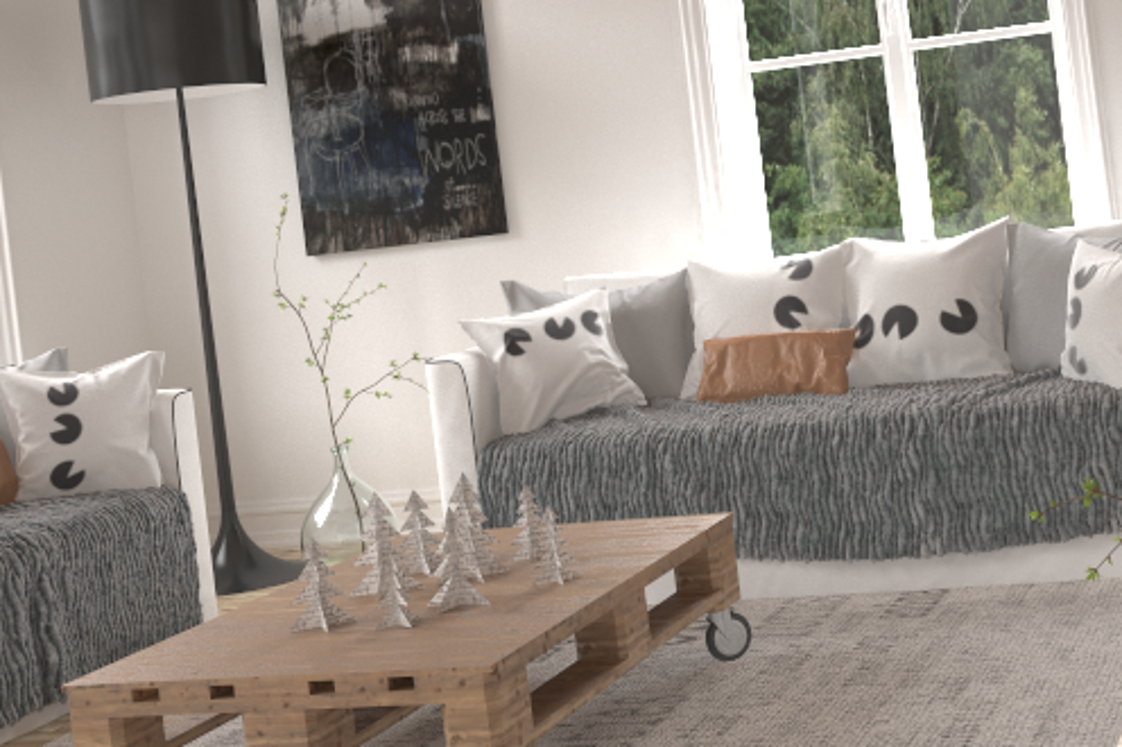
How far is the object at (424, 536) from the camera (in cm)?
394.6
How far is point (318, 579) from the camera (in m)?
3.49
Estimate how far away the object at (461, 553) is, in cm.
357.5
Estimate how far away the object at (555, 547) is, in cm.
368.5
